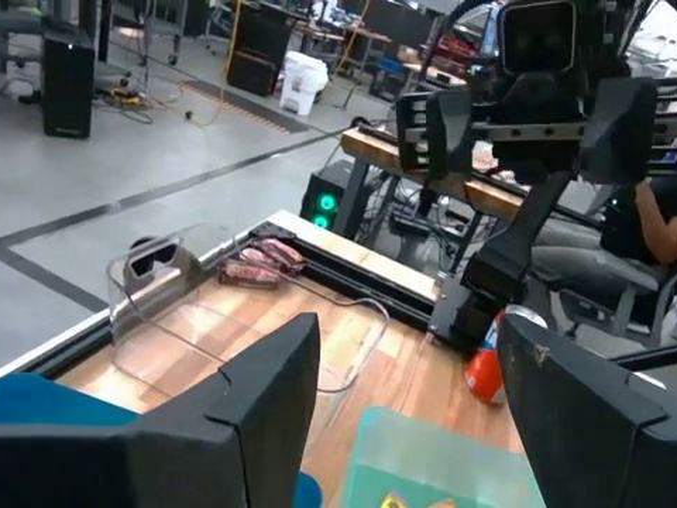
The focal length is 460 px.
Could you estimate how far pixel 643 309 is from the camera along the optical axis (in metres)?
1.79

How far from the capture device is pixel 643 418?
0.06 m

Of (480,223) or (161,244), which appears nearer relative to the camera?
(161,244)

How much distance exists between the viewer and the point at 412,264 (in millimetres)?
2631

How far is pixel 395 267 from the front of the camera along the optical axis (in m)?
0.82

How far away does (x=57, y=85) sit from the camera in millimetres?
2911

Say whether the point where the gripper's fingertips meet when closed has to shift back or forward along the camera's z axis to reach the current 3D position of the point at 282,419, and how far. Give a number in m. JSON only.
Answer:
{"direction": "back", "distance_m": 0.033}

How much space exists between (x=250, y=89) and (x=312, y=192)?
11.709 feet

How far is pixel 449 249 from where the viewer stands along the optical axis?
9.321ft

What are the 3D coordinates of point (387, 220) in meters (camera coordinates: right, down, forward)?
(0.307, -0.205, 2.828)

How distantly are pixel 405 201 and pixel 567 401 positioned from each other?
294.8cm

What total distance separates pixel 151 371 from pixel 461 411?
0.36 metres

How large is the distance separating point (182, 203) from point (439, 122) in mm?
2629

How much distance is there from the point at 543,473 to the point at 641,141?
0.746 feet

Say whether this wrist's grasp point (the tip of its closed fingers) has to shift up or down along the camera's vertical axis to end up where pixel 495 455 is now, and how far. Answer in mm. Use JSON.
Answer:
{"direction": "down", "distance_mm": 173}

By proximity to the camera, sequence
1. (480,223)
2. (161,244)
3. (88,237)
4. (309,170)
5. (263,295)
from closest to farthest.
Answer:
1. (161,244)
2. (263,295)
3. (88,237)
4. (480,223)
5. (309,170)

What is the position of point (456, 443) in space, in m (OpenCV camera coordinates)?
(0.113, 0.181, 0.427)

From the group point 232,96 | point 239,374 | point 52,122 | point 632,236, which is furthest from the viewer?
point 232,96

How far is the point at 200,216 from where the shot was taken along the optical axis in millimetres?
2678

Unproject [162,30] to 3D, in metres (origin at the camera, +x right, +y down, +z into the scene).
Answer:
(-1.962, -2.514, 5.280)

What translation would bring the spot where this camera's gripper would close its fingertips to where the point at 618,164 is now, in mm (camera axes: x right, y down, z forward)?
(135, -69, 129)

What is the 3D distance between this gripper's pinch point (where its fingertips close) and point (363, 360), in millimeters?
492

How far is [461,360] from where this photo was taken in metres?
0.65

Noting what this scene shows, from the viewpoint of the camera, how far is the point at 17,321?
5.334ft

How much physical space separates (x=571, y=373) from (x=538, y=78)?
26.4 cm

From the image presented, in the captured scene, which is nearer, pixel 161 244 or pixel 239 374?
pixel 239 374

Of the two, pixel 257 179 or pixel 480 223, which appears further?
pixel 257 179
